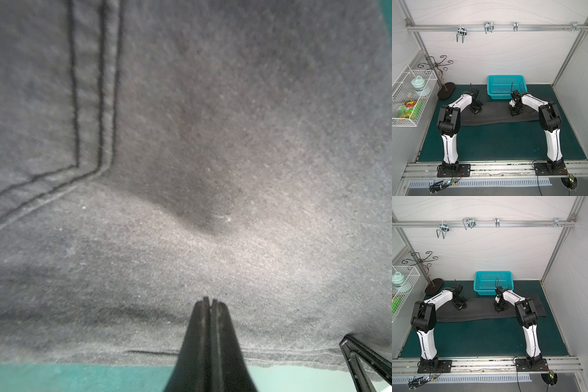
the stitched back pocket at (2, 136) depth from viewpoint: 70 millimeters
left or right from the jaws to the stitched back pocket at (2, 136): left
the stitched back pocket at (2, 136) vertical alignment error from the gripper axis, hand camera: up by 72 millimeters
